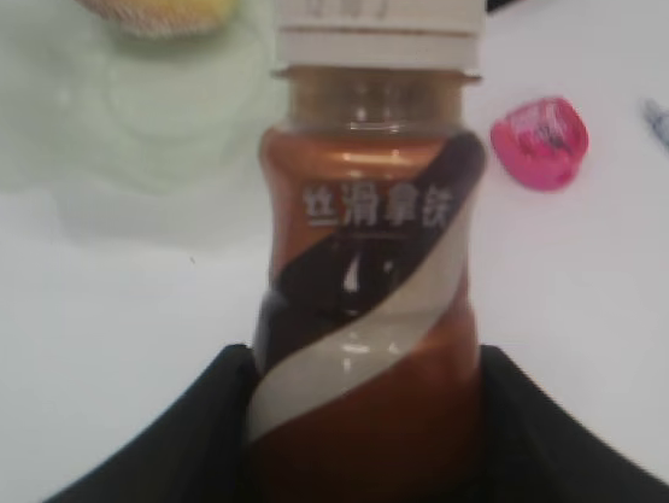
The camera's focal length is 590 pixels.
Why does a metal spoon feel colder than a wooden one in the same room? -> Metal conducts heat away from your hand faster than wood does, so it feels colder even at the same temperature.
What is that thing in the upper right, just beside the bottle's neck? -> A small, shiny pink object
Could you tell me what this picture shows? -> A blurry close-up shows a brown drink container with Chinese lettering in front of dark gripper fingers, with a pale green dish and a small pink object on a white surface behind it.
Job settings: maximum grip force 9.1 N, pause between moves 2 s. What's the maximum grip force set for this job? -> The maximum grip force is set to 9.1 N.
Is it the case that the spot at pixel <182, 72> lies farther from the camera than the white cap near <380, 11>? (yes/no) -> Yes.
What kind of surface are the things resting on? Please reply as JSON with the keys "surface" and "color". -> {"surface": "plain, smooth tabletop or similar flat surface", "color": "white"}
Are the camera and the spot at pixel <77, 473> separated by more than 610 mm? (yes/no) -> No.
